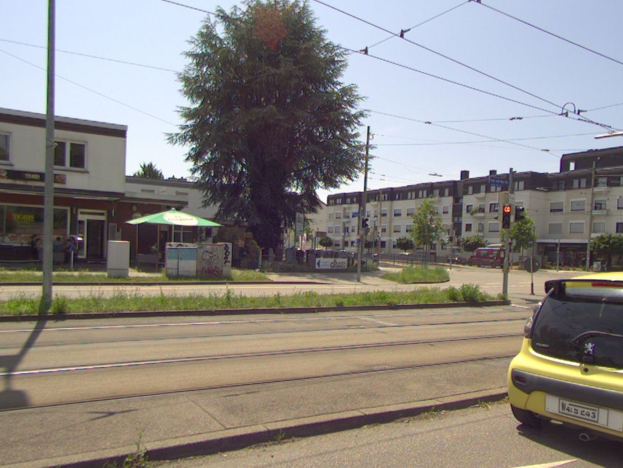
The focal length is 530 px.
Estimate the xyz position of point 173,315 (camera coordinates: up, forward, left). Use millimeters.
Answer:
(-1530, 10264, 2704)

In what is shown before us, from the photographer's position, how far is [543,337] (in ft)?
15.4

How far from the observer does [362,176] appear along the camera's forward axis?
45.9 metres

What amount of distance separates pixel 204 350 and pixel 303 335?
1966 mm

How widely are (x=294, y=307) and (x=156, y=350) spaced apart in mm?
5432

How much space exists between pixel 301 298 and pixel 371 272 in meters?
18.0

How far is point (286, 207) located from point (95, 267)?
56.0 feet

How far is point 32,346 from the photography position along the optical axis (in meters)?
7.07

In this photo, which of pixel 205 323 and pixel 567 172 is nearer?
pixel 205 323

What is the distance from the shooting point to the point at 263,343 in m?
7.94

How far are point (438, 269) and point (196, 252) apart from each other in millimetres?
16306

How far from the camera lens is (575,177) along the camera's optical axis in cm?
7043

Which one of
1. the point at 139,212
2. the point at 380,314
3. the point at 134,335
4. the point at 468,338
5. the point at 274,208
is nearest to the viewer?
the point at 134,335

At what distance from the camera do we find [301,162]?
120 feet

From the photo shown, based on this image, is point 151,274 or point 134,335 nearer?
point 134,335

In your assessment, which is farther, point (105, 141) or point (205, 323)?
point (105, 141)

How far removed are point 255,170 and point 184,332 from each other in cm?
2991

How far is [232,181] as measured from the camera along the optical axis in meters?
40.1

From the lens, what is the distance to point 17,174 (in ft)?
80.0

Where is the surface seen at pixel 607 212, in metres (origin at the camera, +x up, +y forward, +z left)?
(2.50, 66.91, -36.86)

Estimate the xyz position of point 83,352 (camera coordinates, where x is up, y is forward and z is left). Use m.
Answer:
(-1.47, 6.76, 2.96)

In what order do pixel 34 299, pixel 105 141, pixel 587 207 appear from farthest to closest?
pixel 587 207 > pixel 105 141 > pixel 34 299

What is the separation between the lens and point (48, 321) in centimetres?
907
